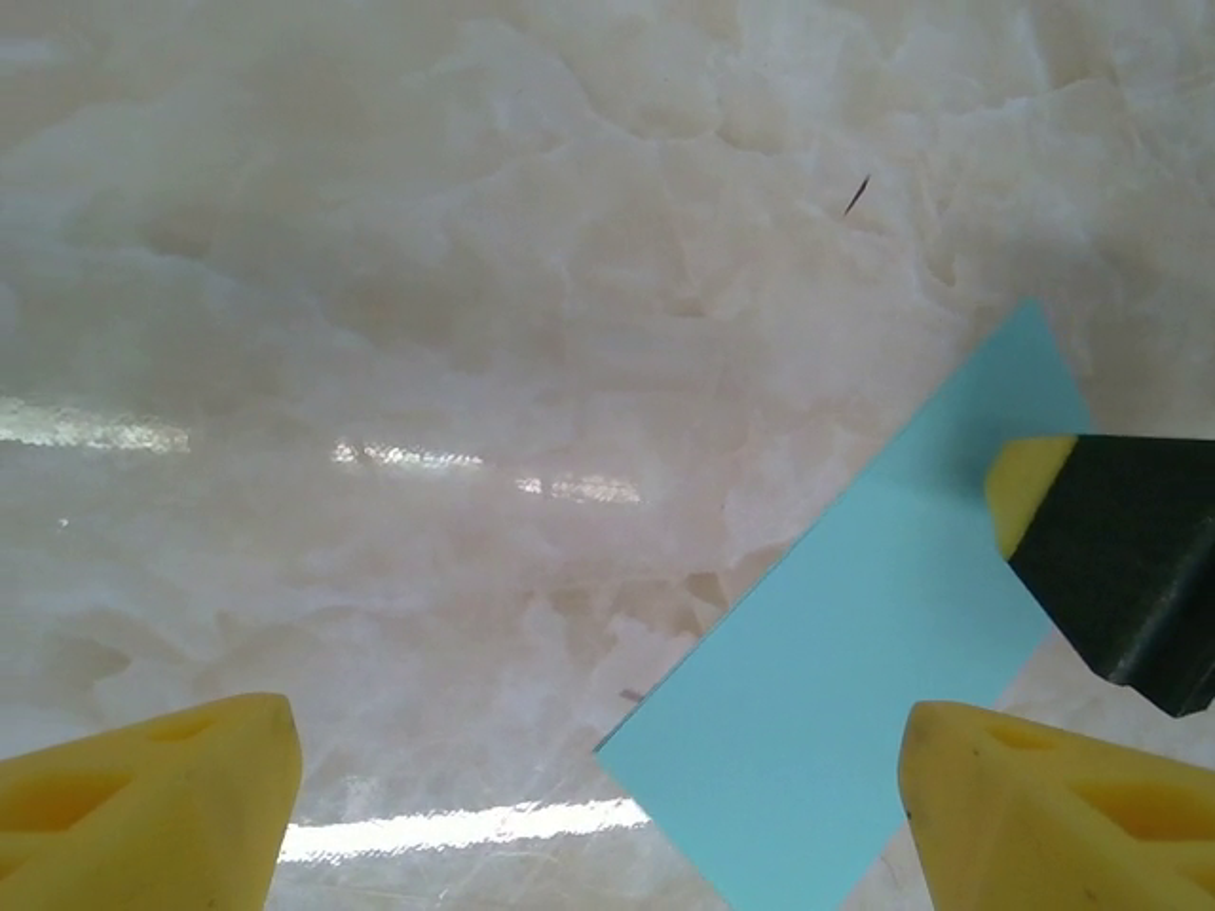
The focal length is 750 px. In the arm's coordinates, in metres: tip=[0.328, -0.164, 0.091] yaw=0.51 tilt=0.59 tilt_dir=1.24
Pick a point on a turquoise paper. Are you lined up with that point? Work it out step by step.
Turquoise paper: at (762, 754)
Where the gripper would land: (439, 593)
Offset right in the image ~ 0.087 m
Offset up in the image ~ -0.053 m
Image right, in the arm's axes = (cos(yaw), sin(yaw)) = (cos(0.51), sin(0.51)) = (0.873, 0.488)
Image up, in the arm's axes = (-sin(yaw), cos(yaw)) = (-0.488, 0.873)
Move = offset right * image right + offset up * image up = 0.087 * (0.873, 0.488) + (-0.053) * (-0.488, 0.873) = (0.102, -0.004) m
Goal = tip + move = (0.328, -0.164) + (0.102, -0.004) = (0.430, -0.168) m
Distance to move = sqrt(0.102**2 + (-0.004)**2) = 0.102 m
Lined up (within 0.02 m)? 0.102 >= 0.02, so no
